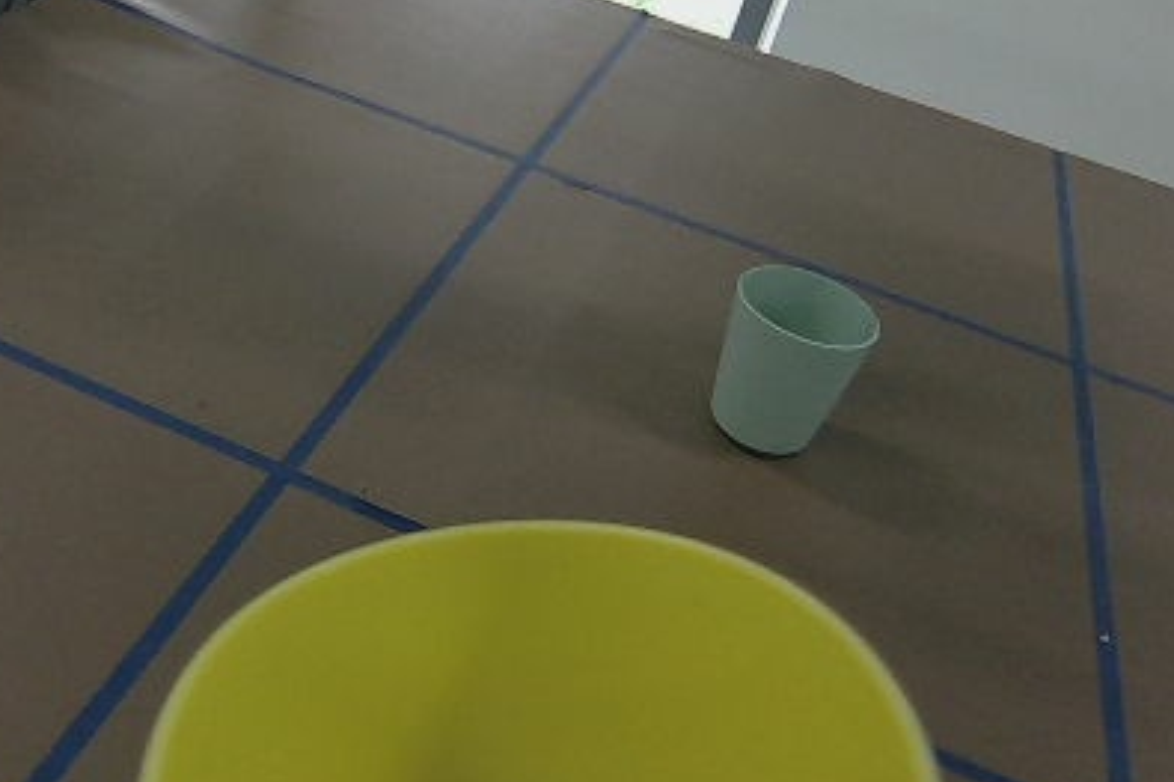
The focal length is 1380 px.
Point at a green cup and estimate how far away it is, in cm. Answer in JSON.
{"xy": [803, 334], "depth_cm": 77.8}
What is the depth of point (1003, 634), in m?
0.68
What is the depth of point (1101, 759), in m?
0.62
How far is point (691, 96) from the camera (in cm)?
117.9
